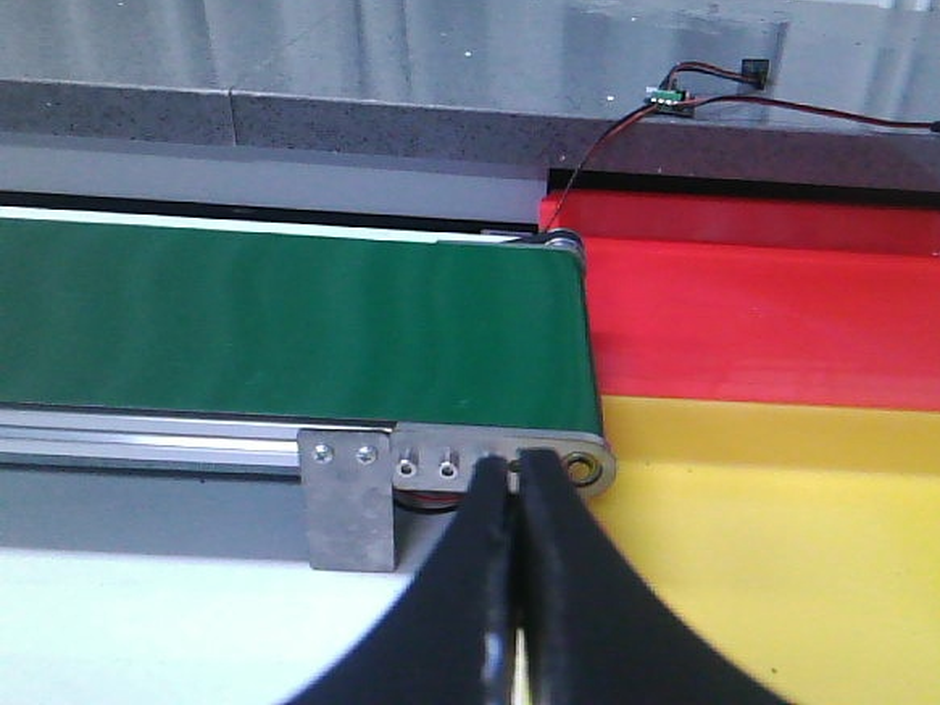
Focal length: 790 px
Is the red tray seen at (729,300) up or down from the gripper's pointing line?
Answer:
down
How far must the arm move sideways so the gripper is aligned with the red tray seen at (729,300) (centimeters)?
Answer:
13.7 cm right
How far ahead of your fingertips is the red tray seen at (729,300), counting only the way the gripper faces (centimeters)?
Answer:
38.7 cm
